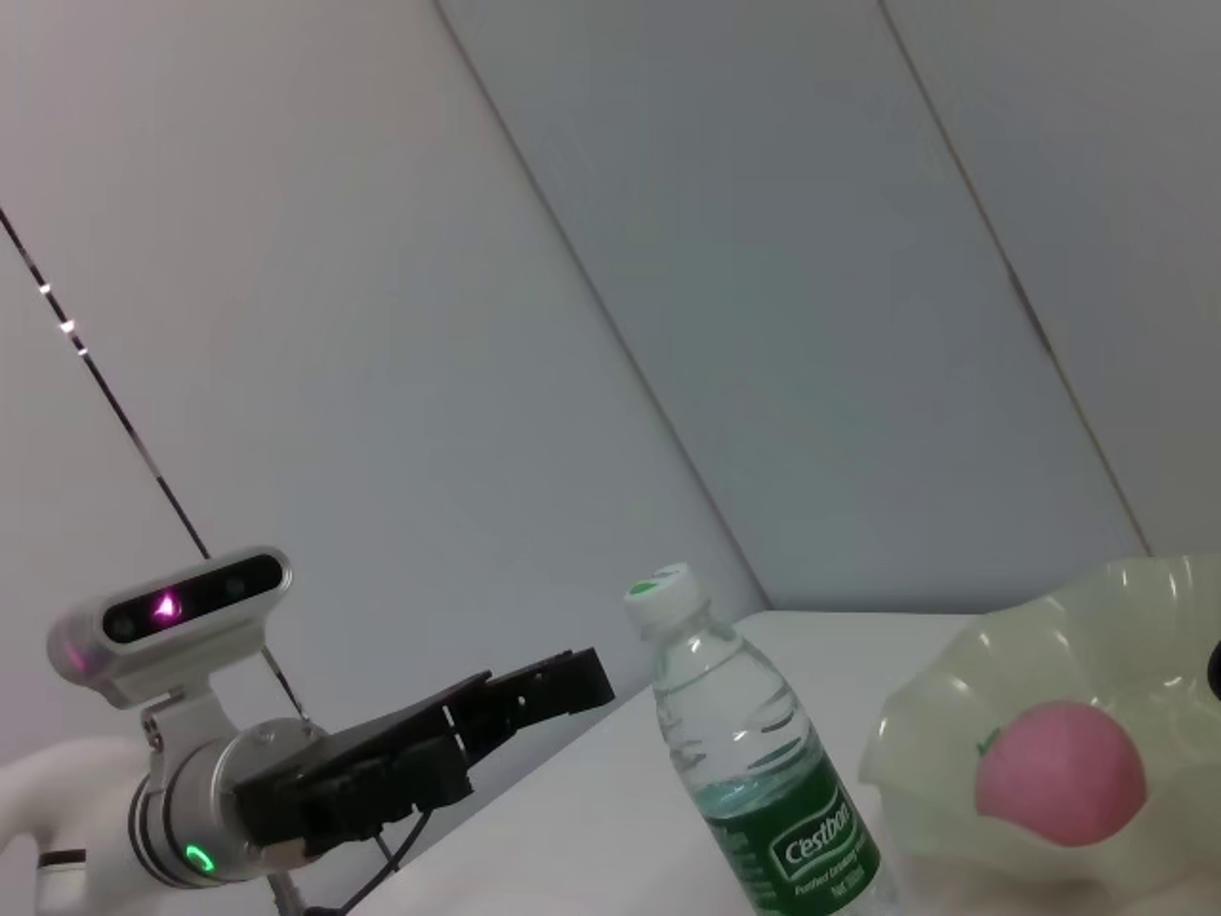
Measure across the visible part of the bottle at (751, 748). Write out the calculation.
Physical span ≈ 5.8 cm
Endpoints: (684, 784), (810, 719)
Apparent span = √((810 − 684)² + (784 − 719)²) = 142 px
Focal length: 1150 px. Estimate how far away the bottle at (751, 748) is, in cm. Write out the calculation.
Distance from the camera = focal length × physical span / apparent span = 1150 × 5.8 / 142 = 47.0 cm
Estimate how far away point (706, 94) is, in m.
0.73
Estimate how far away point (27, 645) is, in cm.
78.0
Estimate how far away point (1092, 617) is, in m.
0.56
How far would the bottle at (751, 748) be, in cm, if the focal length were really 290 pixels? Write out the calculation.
Distance from the camera = focal length × physical span / apparent span = 290 × 5.8 / 142 = 11.8 cm
